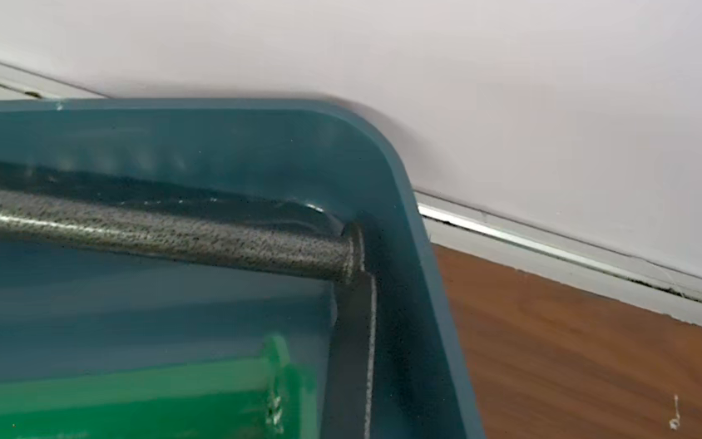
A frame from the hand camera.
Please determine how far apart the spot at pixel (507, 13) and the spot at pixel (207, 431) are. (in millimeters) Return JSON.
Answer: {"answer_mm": 209}
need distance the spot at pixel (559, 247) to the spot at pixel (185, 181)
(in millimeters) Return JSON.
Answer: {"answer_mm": 231}
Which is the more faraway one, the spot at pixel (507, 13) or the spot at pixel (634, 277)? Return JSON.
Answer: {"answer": "spot at pixel (634, 277)"}
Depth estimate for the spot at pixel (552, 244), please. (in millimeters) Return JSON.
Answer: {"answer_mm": 367}
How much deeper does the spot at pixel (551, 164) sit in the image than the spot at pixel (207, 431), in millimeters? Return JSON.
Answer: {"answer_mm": 180}
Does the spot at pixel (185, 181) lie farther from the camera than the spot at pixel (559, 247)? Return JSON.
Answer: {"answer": false}
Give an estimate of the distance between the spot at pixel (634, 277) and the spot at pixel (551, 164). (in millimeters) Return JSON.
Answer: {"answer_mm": 97}
